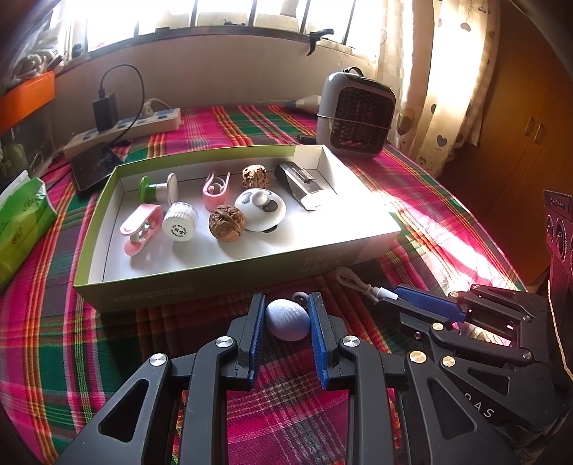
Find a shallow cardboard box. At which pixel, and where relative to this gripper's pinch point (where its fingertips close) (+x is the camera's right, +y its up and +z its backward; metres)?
(229,275), offset (-0.033, 0.016, 0.004)

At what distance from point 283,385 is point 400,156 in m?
0.47

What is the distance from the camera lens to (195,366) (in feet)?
0.21

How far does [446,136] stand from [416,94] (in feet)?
1.48

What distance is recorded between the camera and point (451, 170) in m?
0.76

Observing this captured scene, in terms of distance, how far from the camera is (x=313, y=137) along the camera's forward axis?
33.9cm

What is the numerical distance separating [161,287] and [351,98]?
1.010 feet

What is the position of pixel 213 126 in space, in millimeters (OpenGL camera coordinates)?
(-132, 214, -347)

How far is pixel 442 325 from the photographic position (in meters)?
0.10

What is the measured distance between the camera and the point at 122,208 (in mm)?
178

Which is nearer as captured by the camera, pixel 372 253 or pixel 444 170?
pixel 372 253

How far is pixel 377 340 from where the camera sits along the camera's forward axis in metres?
0.14

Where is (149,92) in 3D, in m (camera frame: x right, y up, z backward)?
(-0.322, 0.357, -0.354)

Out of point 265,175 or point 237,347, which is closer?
point 237,347

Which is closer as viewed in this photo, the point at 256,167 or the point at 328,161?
the point at 256,167

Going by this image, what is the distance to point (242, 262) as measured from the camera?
0.399ft

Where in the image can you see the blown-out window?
(250, 14)

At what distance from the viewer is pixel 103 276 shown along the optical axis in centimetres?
12.7

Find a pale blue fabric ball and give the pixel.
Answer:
(288, 319)

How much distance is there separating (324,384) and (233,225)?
125 millimetres
